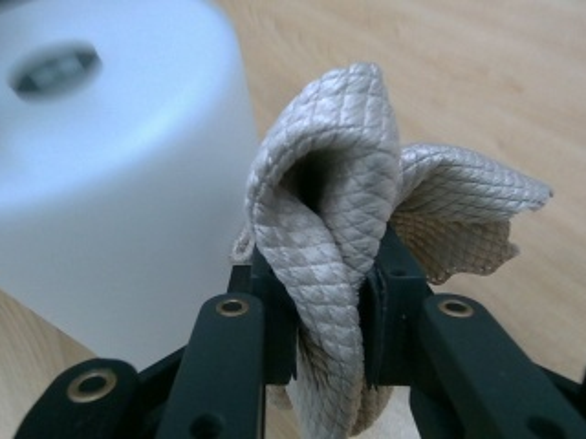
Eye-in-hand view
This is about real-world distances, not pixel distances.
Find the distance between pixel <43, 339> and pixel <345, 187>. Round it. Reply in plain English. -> Roughly 0.17m in a straight line.
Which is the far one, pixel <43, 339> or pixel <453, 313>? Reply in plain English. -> I think pixel <43, 339>.
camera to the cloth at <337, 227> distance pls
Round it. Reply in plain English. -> It's roughly 0.08m from the lens.
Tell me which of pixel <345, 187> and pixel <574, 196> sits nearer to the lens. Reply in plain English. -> It's pixel <345, 187>.
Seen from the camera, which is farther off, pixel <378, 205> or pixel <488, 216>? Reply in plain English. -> Pixel <488, 216>, by depth.
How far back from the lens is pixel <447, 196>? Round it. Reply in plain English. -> Pixel <447, 196> sits about 0.10m away.
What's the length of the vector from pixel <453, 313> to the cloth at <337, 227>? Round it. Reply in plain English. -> Close to 0.03m.
